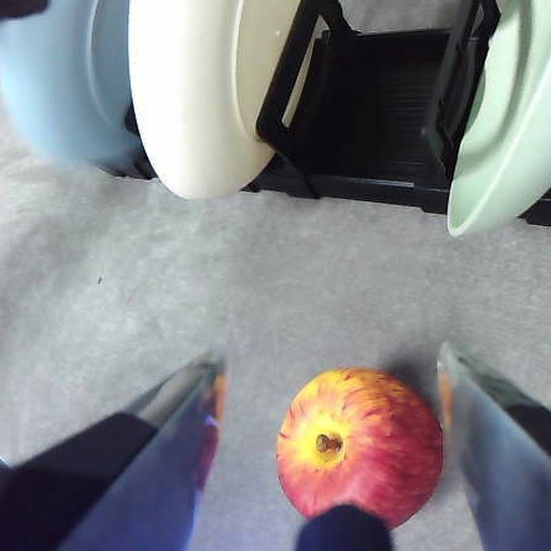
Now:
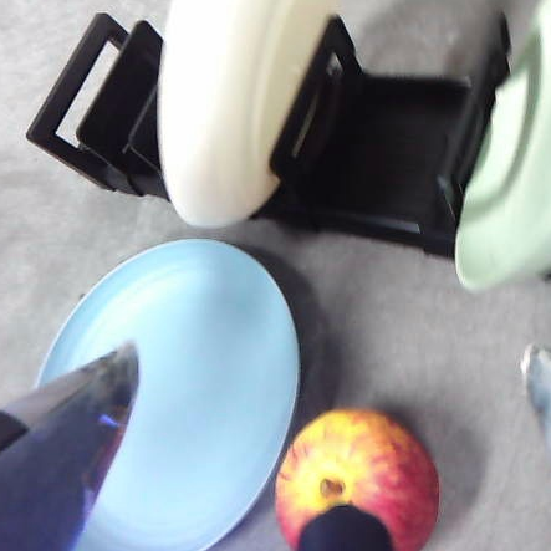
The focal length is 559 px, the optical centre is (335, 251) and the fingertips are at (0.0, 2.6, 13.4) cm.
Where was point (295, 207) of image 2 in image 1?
[293, 175]
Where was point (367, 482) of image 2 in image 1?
[360, 434]
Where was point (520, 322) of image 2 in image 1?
[521, 272]
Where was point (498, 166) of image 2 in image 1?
[492, 113]
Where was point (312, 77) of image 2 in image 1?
[296, 41]
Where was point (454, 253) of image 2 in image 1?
[447, 206]
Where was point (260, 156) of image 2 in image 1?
[245, 125]
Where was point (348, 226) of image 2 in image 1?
[347, 191]
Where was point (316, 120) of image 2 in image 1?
[308, 85]
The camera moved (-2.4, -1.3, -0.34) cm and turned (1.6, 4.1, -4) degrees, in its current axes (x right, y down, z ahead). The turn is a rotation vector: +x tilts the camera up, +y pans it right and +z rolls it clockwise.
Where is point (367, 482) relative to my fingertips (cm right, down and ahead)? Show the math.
Same point in image 1: (360, 434)
Lens distortion: small
Corrected for the turn = (360, 434) rotated by (-1.6, -4.1, 4) degrees = (307, 451)
Disparity in x = 307 - 367 = -60 px
Pixels from centre = 307 - 335 = -28 px
Depth = (focal length × move right - pixels from centre × move ahead) / disparity = (559 × (-2.4) - (-28) × (-0.34)) / (-60) = (-1341.6 - 9.52) / (-60) = -1351.12 / (-60) = 22.5 cm
Right of the camera = (x - centre x) × depth / focal length = (367 - 335) × 22.5 / 559 = 1.3 cm
Down from the camera = (y - centre y) × depth / focal length = (482 - 251) × 22.5 / 559 = 9.3 cm
From the fingertips = (right, down, depth) - fingertips = (1.3, 9.3, 22.5) - (0.0, 2.6, 13.4) = (1.3, 6.7, 9.1) cm
If I closed now, would that point be between the fingertips? no
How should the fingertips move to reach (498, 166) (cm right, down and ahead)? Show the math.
Same point in image 1: (492, 113)
Lens distortion: small
Corrected for the turn = (492, 113) rotated by (-1.6, -4.1, 4) degrees = (457, 141)
Disparity in x = 457 - 498 = -41 px
Pixels from centre = 457 - 335 = 122 px
Depth = (focal length × move right - pixels from centre × move ahead) / disparity = (559 × (-2.4) - 122 × (-0.34)) / (-41) = (-1341.6 - (-41.48)) / (-41) = -1300.12 / (-41) = 31.7 cm
Right of the camera = (x - centre x) × depth / focal length = (498 - 335) × 31.7 / 559 = 9.2 cm
Down from the camera = (y - centre y) × depth / focal length = (166 - 251) × 31.7 / 559 = -4.8 cm
From the fingertips = (right, down, depth) - fingertips = (9.2, -4.8, 31.7) - (0.0, 2.6, 13.4) = (9.2, -7.4, 18.3) cm
If I closed now, would that point be between the fingertips? no
